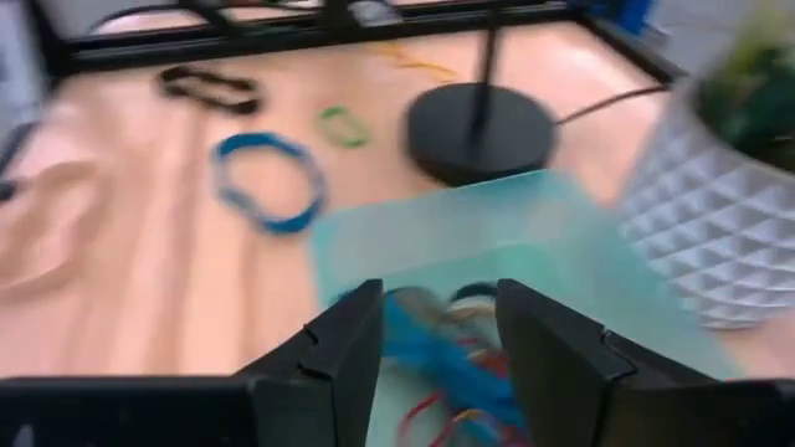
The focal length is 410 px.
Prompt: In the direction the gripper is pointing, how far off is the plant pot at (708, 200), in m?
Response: Roughly 0.115 metres

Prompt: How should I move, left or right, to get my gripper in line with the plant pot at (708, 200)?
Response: Right

